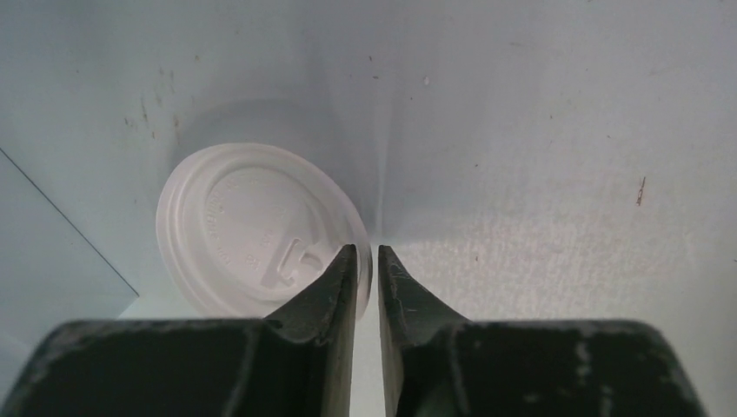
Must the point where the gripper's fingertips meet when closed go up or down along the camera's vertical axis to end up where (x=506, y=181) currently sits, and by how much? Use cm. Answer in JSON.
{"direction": "up", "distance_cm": 2.8}

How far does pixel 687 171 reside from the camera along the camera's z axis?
12.5cm

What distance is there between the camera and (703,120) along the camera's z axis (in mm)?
118

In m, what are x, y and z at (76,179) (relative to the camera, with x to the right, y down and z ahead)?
(-0.136, -0.014, 0.171)

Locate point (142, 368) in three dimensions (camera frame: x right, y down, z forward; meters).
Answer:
(-0.019, 0.013, 0.031)

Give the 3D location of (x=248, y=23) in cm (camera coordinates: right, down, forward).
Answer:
(-4.2, -6.5, 12.9)

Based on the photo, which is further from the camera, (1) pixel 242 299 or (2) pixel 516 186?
(1) pixel 242 299

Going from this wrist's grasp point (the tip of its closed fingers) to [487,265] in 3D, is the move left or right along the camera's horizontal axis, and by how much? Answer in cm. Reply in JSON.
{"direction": "right", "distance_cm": 5.0}

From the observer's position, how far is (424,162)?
0.140m

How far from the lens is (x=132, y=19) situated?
5.31 inches

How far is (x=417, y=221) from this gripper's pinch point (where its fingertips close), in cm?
2.4

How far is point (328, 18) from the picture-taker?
12.4 centimetres

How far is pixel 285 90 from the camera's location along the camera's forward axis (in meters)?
0.137

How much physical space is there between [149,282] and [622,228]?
0.218 metres

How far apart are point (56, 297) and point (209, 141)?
0.102 metres

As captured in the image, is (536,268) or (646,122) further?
(536,268)

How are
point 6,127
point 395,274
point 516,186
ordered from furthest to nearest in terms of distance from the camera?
point 6,127 > point 516,186 > point 395,274

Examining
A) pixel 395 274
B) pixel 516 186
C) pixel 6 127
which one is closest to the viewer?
pixel 395 274

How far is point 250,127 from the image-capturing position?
14.5cm

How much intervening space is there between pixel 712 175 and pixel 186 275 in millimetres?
212

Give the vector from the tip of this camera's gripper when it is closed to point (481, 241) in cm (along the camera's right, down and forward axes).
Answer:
(4.6, -0.5, 0.0)

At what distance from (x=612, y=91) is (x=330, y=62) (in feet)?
0.305

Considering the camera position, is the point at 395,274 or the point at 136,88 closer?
the point at 395,274

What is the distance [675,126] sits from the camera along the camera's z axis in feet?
0.393

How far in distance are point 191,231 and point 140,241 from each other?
0.035m

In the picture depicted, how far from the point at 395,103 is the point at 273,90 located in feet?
0.150

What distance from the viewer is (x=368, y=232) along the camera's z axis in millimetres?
157
